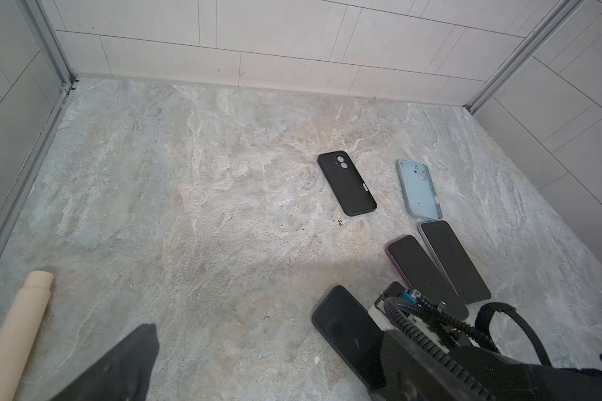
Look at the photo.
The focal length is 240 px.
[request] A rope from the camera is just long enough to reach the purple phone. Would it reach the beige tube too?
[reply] yes
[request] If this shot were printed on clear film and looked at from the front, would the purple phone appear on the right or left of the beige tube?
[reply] right
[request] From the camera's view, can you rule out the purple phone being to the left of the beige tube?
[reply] yes
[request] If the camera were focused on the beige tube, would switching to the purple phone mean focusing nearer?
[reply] no
